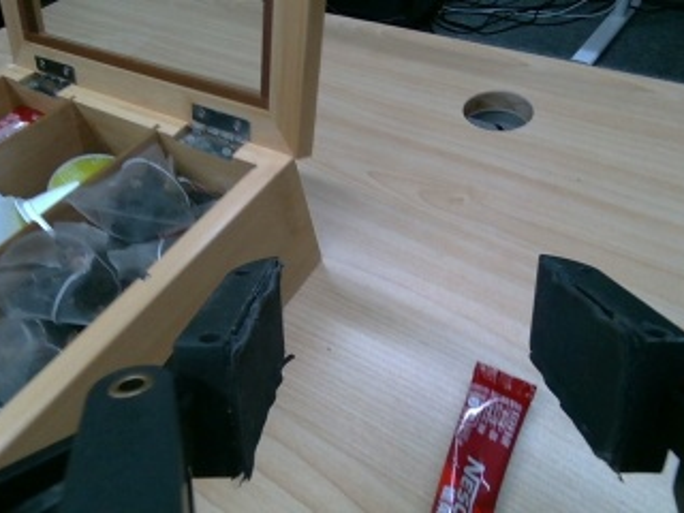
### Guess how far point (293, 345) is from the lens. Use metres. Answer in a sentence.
In camera coordinates, point (293, 345) has a depth of 0.234 metres.

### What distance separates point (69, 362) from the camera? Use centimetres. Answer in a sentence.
The depth of point (69, 362) is 15.7 centimetres.

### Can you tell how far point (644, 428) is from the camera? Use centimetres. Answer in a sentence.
Point (644, 428) lies at roughly 6.9 centimetres from the camera.

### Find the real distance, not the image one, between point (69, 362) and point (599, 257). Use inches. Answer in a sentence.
The Euclidean distance from point (69, 362) to point (599, 257) measures 9.6 inches.

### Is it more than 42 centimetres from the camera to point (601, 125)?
nope

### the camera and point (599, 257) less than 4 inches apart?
nope

